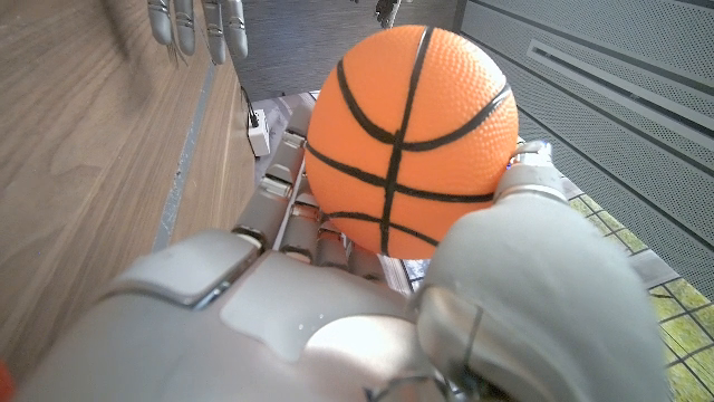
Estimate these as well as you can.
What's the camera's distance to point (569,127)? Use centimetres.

The depth of point (569,127) is 123.7 cm.

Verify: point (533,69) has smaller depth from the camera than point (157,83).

no

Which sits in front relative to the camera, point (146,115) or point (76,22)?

Looking at point (146,115) and point (76,22), what sits nearer the lens is point (76,22).

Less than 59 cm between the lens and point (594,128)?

no

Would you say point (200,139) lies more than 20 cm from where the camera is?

yes

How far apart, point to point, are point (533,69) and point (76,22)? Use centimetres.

As the crow flies, point (533,69) to point (76,22) is 175.3 cm.

